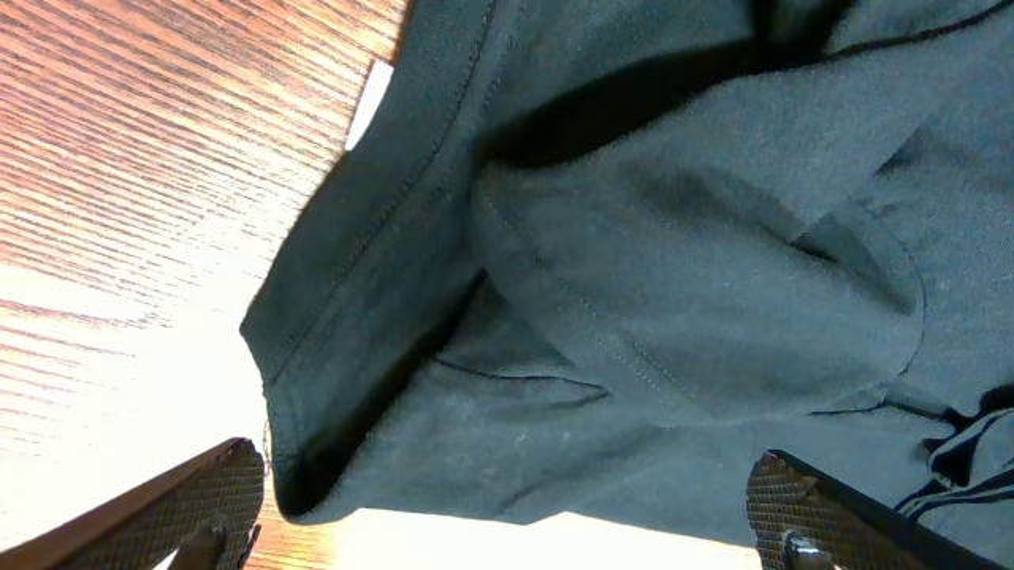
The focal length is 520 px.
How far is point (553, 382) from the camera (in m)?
0.178
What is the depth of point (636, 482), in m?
0.235
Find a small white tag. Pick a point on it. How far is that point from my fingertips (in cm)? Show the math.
Where the fingertips would meet: at (504, 468), depth: about 9.5 cm
Small white tag: at (368, 102), depth: about 13.9 cm
Forward = object depth - fingertip depth = 13.9 - 9.5 = 4.4 cm
Right of the fingertips: about -3.7 cm
Down from the fingertips: about -8.4 cm
Total distance = sqrt(forward^2 + right^2 + down^2) = sqrt(4.4^2 + (-3.7)^2 + (-8.4)^2) = 10.2 cm
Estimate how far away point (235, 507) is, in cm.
8.7
